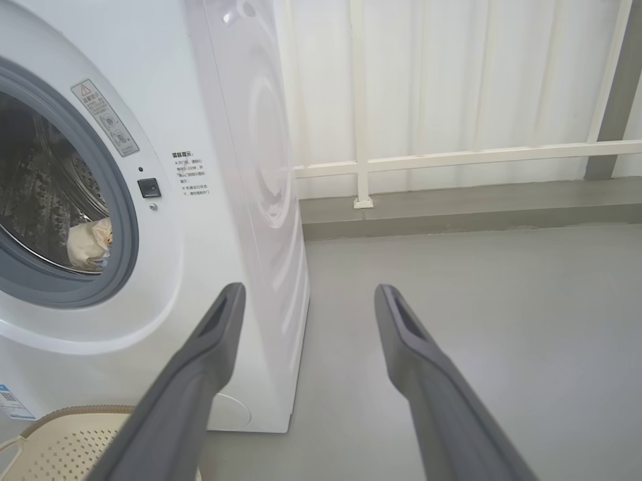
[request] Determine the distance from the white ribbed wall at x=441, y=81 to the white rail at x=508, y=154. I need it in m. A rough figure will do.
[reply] 0.4
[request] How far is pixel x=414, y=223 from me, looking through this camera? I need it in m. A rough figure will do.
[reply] 1.2
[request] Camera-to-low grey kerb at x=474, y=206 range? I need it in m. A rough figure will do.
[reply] 1.2
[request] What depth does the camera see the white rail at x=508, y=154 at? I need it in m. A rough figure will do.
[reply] 1.3
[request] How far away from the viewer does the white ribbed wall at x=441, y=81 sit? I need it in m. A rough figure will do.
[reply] 1.2
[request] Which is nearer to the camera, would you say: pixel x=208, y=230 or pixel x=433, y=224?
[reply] pixel x=208, y=230
